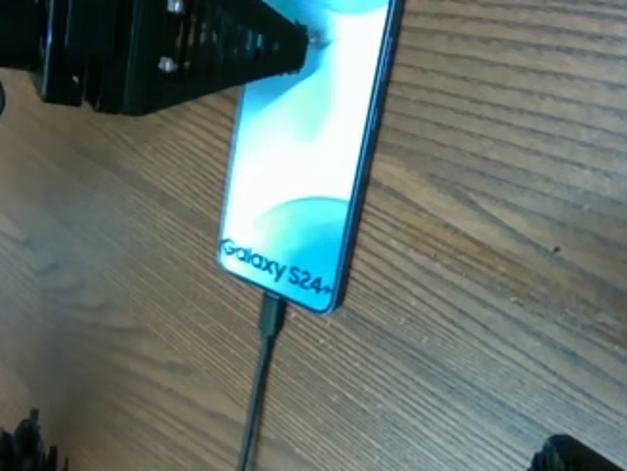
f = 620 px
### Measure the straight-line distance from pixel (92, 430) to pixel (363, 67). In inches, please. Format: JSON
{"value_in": 12.6}

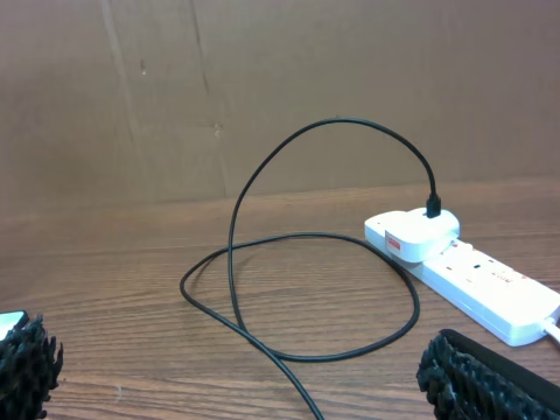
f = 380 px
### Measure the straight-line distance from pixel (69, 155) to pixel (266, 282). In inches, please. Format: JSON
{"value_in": 18.2}

